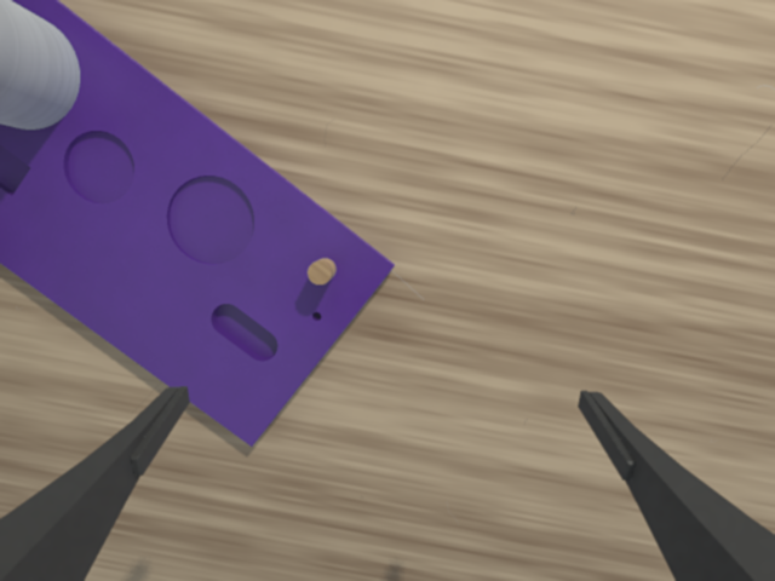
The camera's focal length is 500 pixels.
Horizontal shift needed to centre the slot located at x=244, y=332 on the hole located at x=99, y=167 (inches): 4 inches
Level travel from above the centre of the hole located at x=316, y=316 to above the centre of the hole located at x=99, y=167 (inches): 5 inches
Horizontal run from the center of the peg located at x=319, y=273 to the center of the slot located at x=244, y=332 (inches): 2 inches
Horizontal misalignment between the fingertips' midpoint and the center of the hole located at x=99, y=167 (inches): 6 inches
